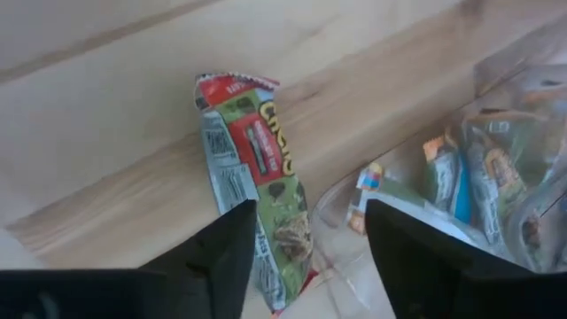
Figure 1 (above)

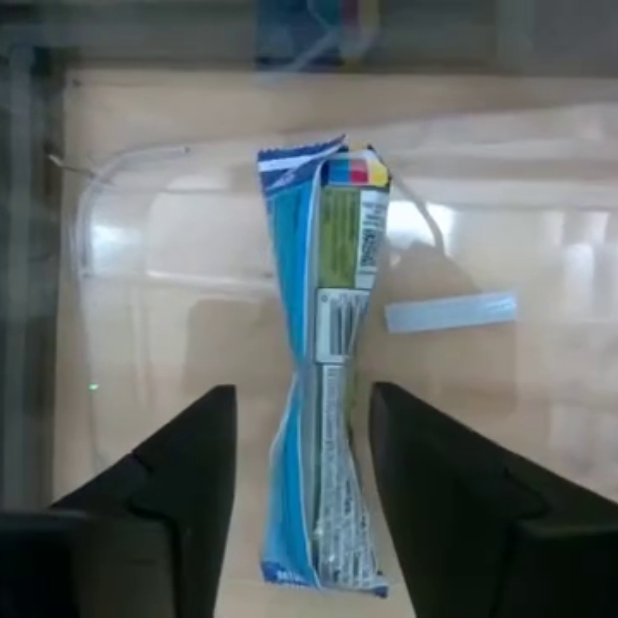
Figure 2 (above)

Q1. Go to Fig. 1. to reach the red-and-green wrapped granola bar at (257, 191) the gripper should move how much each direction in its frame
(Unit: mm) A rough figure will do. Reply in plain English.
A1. To get to the red-and-green wrapped granola bar at (257, 191): 22 millimeters left, 2 millimeters up and 12 millimeters forward.

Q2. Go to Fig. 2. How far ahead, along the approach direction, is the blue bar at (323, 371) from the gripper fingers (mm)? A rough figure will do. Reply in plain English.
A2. The blue bar at (323, 371) is 33 millimeters ahead.

